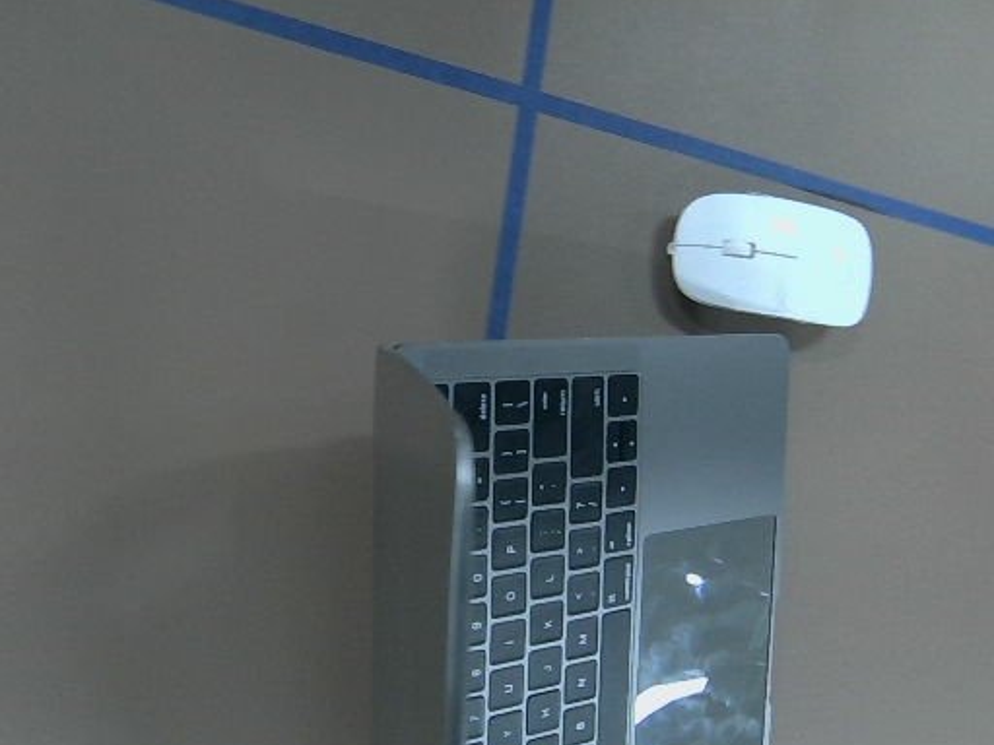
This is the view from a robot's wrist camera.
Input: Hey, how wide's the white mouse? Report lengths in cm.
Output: Approximately 5.7 cm.
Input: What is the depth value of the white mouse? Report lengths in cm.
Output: Approximately 43.7 cm.
